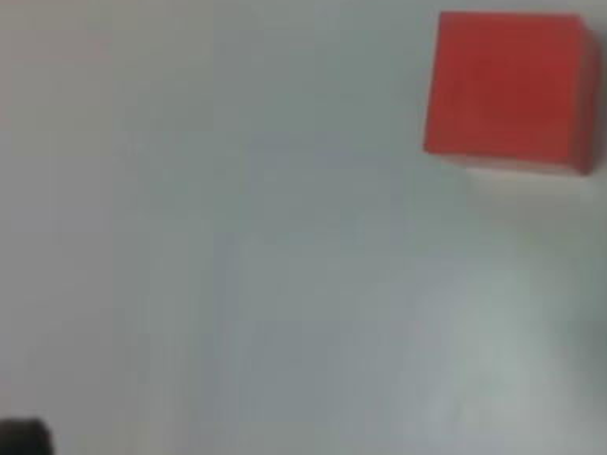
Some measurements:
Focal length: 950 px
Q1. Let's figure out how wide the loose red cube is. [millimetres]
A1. I'd say 51 mm.

